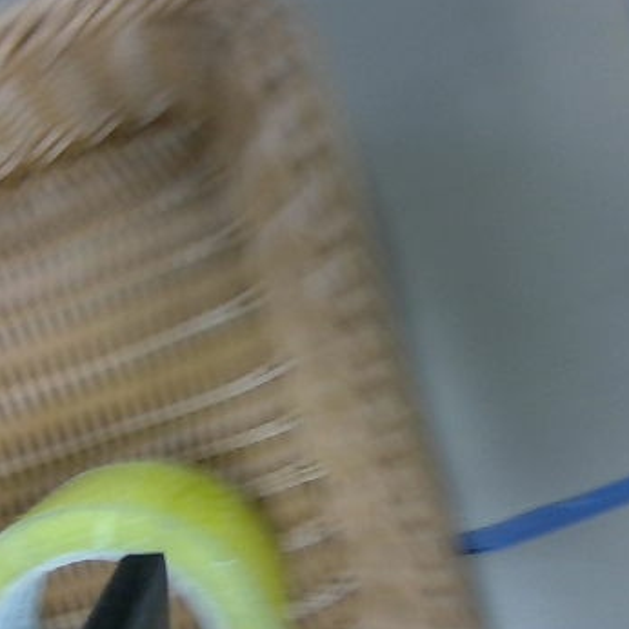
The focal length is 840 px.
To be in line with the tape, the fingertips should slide 8.7 centimetres to the left.
